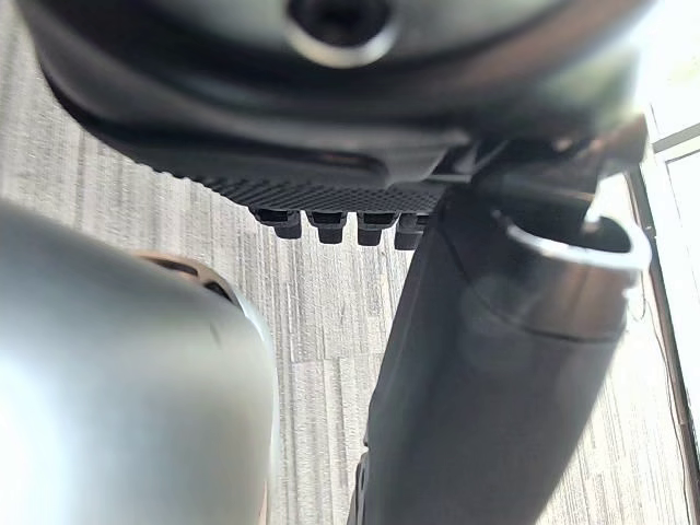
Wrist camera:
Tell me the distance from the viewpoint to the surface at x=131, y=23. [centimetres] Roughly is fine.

4 cm.

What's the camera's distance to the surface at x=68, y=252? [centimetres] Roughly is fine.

11 cm.

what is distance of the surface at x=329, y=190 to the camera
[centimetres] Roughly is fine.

8 cm.

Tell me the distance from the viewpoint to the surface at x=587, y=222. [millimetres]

51 mm.

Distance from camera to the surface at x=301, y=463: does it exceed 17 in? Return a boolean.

True

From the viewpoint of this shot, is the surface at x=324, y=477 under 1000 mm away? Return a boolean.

True

